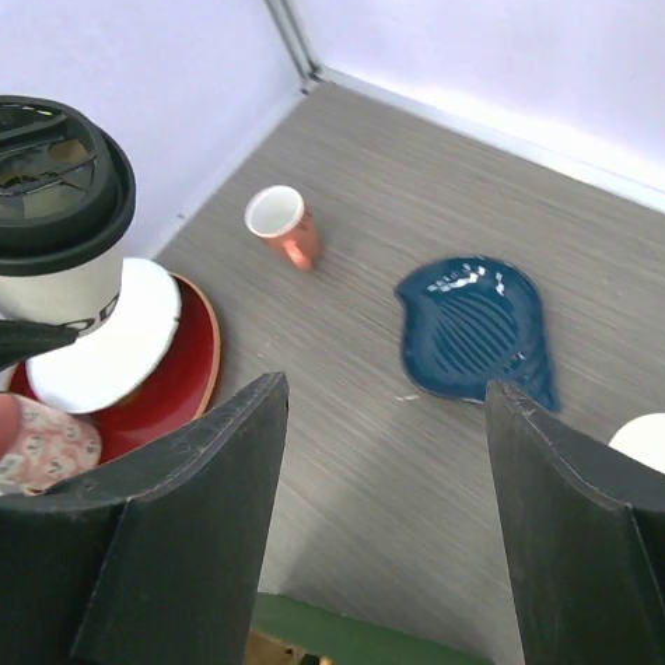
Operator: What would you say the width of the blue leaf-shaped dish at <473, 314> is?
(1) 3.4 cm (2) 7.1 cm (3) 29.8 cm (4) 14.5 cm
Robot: (4) 14.5 cm
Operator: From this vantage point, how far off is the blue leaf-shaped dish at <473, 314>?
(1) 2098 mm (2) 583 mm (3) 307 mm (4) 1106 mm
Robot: (2) 583 mm
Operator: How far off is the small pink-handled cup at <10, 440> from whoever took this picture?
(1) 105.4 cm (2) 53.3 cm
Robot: (2) 53.3 cm
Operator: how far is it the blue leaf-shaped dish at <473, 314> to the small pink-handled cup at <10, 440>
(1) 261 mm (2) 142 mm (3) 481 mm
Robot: (3) 481 mm
